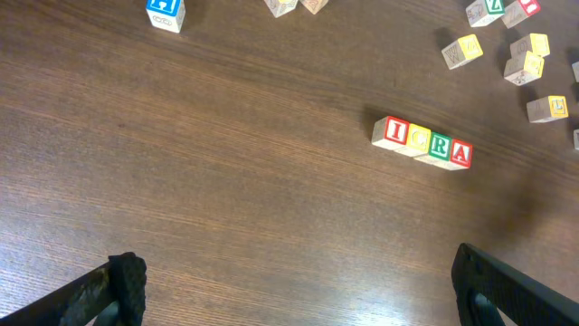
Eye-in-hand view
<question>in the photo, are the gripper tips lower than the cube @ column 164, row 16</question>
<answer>Yes.</answer>
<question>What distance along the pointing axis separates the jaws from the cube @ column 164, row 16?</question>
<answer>271 mm.</answer>
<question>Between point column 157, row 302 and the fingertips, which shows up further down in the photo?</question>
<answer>Point column 157, row 302.</answer>
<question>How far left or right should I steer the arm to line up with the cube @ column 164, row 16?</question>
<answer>Left 132 mm.</answer>
